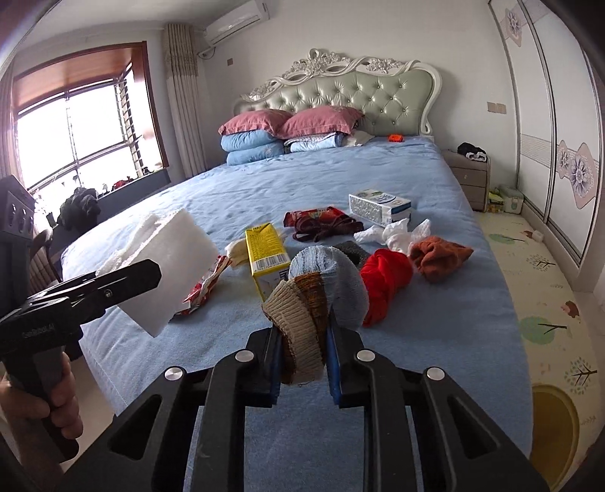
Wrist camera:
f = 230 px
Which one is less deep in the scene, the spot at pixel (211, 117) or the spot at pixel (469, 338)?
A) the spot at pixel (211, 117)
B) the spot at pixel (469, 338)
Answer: B) the spot at pixel (469, 338)
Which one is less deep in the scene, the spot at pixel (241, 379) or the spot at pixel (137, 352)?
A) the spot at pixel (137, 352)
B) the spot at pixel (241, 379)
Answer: B) the spot at pixel (241, 379)
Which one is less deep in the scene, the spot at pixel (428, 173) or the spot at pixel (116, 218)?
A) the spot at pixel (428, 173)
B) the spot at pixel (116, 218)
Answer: A) the spot at pixel (428, 173)
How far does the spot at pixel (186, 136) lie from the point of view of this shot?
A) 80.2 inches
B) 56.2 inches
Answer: A) 80.2 inches
